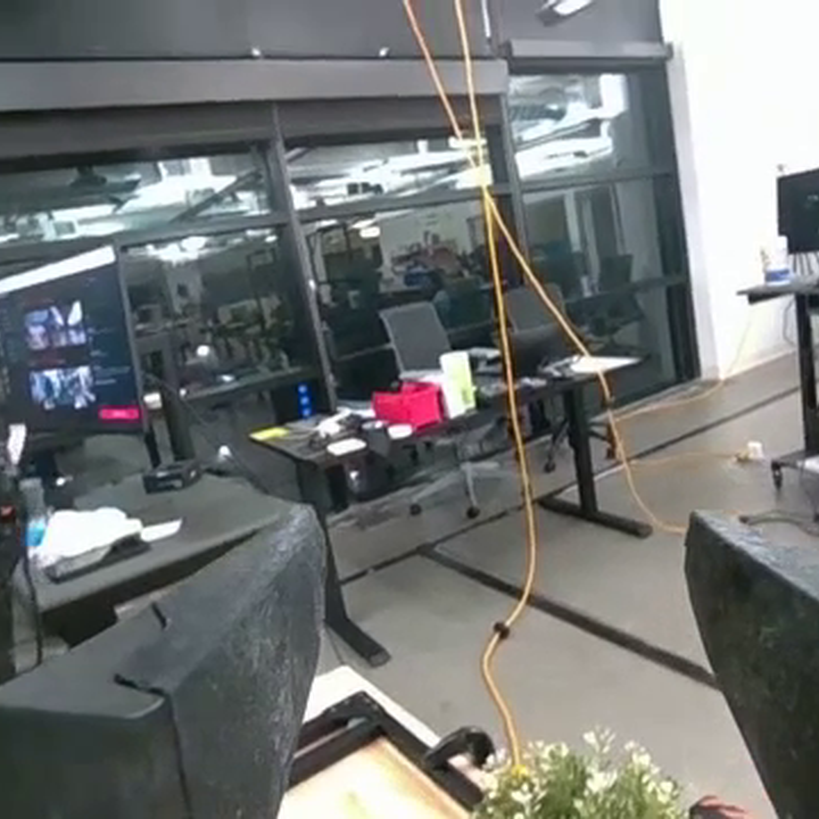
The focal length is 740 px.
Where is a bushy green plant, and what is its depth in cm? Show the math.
Location: (574, 783)
Endpoints: (494, 775), (660, 775)
Size in pixels = 660 − 494 = 166 px
Real size ≈ 10.8 cm
Depth = focal length × real size / size in pixels = 740 × 10.8 / 166 = 48.1 cm
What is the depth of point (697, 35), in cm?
535.7
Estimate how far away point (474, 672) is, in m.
2.556
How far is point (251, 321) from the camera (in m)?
3.858
